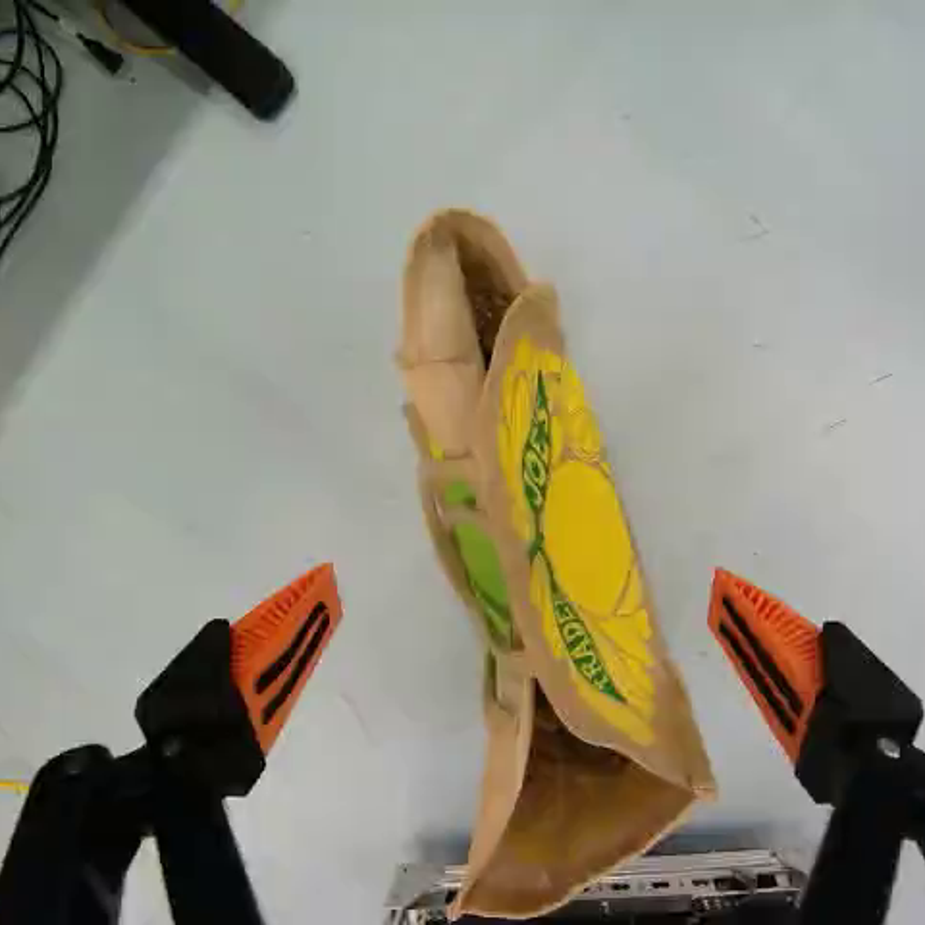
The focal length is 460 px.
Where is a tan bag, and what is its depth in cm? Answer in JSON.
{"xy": [594, 760], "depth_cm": 45.2}
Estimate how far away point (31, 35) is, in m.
0.556
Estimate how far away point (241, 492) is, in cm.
61.6
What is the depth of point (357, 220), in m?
0.576
